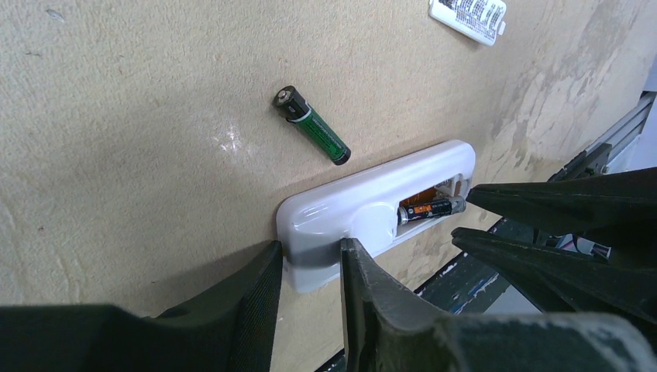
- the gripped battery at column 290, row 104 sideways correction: Left by 0.8cm.
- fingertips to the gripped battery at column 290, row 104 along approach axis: 2.3cm.
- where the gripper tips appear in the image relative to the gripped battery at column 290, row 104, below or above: Below.
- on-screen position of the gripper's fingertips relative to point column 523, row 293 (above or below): Above.
